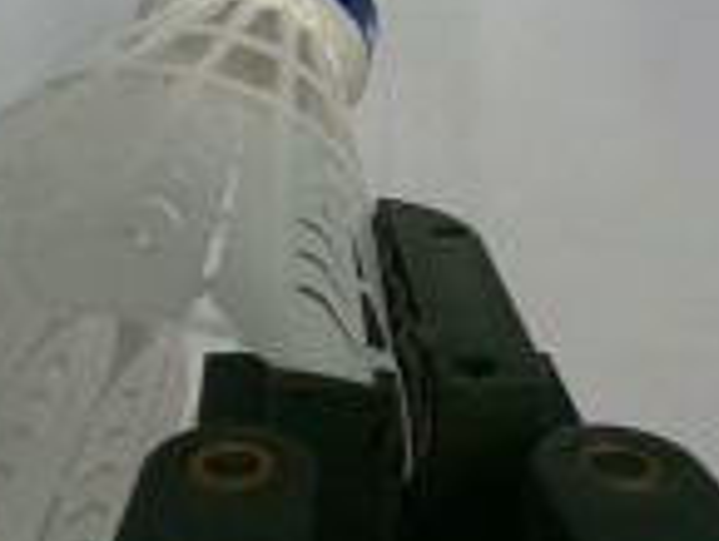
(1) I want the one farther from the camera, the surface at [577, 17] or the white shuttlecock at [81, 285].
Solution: surface at [577, 17]
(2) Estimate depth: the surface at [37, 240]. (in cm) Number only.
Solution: 12.1
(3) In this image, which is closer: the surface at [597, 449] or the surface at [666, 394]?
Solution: surface at [597, 449]
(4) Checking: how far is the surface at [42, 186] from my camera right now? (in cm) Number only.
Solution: 12.1
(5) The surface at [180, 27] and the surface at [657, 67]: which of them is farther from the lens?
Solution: surface at [657, 67]
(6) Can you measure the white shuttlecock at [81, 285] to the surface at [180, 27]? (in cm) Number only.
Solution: 3.1
